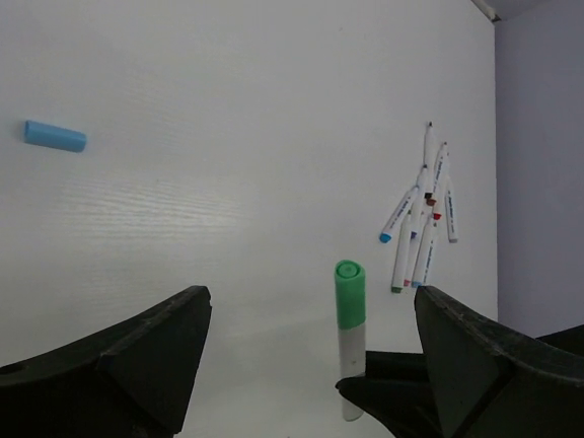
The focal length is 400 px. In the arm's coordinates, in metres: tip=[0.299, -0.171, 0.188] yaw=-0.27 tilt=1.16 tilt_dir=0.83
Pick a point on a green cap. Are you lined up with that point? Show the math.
Green cap: pixel (350, 294)
Where the gripper would land if it went straight down: (133, 285)
Gap right in the picture ≈ 0.016 m
Gap up in the picture ≈ -0.002 m
Picture right, in the arm's axes = (cos(yaw), sin(yaw)) = (cos(-0.27), sin(-0.27)) = (0.964, -0.267)
Picture up, in the arm's axes = (-sin(yaw), cos(yaw)) = (0.267, 0.964)
Move = gap right × picture right + gap up × picture up = 0.016 × (0.964, -0.267) + (-0.002) × (0.267, 0.964) = (0.015, -0.006) m
New position = tip + move = (0.299, -0.171) + (0.015, -0.006) = (0.314, -0.177) m
Length of the move = √(0.015² + (-0.006)²) = 0.016 m
Lined up (within 0.02 m)? 0.016 < 0.02, so yes
